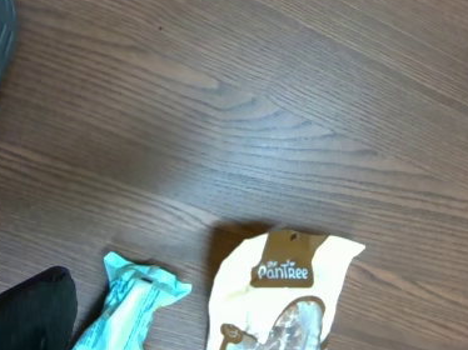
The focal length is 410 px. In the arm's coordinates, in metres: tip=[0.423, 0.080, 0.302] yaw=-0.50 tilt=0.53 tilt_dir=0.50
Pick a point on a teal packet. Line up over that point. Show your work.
Teal packet: pixel (147, 289)
Spot straight below the gripper: (185, 176)
Offset right in the picture ≈ -0.035 m
Offset up in the picture ≈ -0.095 m
Picture right, in the arm's axes = (cos(yaw), sin(yaw)) = (cos(-0.50), sin(-0.50)) = (0.878, -0.479)
Picture up, in the arm's axes = (-sin(yaw), cos(yaw)) = (0.479, 0.878)
Move = offset right × picture right + offset up × picture up = -0.035 × (0.878, -0.479) + (-0.095) × (0.479, 0.878) = (-0.076, -0.067) m
Goal = tip + move = (0.423, 0.080) + (-0.076, -0.067) = (0.347, 0.013) m
Length of the move = √((-0.076)² + (-0.067)²) = 0.101 m
Lined up to begin with (within 0.02 m)? 0.101 ≥ 0.02, so no
